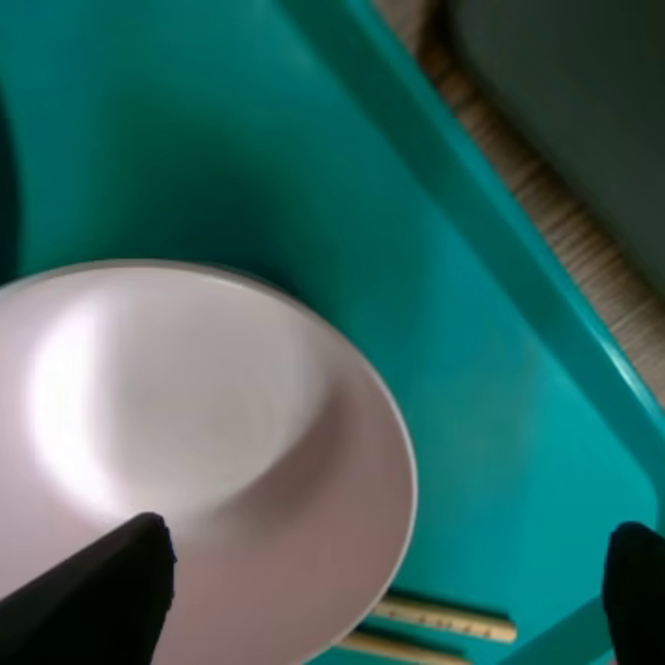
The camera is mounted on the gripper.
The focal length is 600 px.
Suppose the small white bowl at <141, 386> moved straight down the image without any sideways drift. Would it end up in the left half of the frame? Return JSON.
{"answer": "yes"}

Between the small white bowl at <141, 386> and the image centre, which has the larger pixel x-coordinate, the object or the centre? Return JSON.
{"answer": "the centre"}

